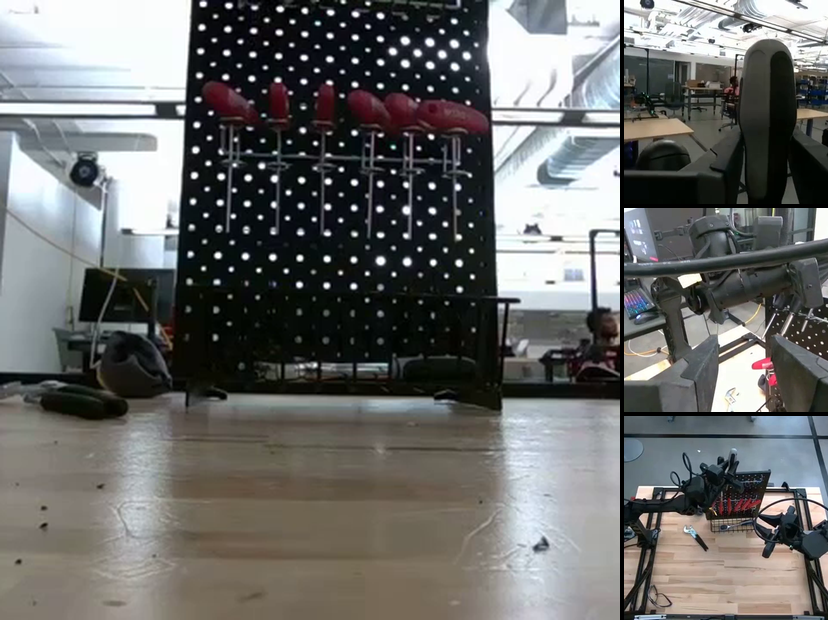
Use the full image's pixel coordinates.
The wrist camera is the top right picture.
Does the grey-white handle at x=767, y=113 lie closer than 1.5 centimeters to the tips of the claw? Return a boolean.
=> False
